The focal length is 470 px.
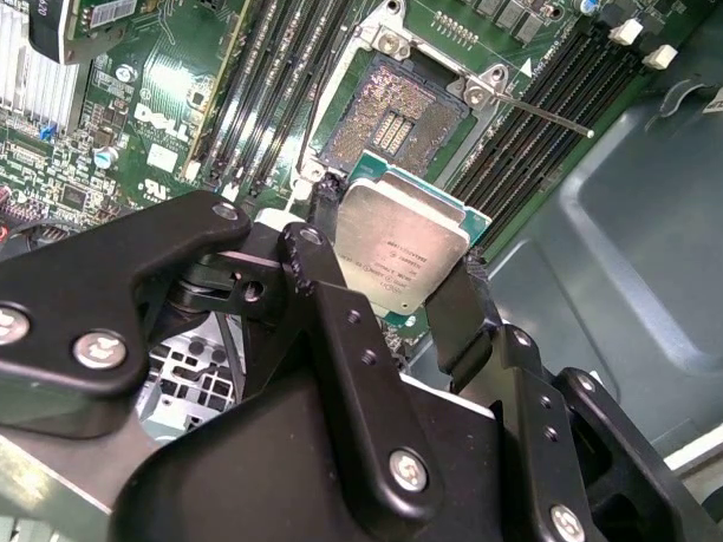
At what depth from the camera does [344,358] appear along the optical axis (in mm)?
76

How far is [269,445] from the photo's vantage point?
6.4 cm

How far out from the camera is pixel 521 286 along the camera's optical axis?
0.796 feet

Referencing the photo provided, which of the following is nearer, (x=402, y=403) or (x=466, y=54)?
(x=402, y=403)

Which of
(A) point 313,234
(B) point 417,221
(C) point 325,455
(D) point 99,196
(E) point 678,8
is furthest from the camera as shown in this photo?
(D) point 99,196

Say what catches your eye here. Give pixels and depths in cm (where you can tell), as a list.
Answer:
- thin locking lever [549, 116]
- cpu [402, 236]: 14.4 cm

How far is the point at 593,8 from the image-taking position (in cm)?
18.8

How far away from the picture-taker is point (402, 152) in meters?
0.231

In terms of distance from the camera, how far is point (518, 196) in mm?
245

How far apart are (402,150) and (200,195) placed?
5.66 inches

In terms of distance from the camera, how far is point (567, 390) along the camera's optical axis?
0.368ft

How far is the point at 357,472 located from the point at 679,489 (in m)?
0.073

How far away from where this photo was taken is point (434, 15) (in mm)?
197

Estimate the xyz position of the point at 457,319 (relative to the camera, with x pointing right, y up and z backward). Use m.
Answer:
(0.029, -0.014, -0.140)

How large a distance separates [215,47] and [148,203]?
93 millimetres

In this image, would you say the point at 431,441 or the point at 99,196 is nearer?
the point at 431,441

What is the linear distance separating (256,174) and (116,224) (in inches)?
6.26

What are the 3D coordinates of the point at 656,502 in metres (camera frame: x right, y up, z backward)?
(0.056, -0.044, -0.089)
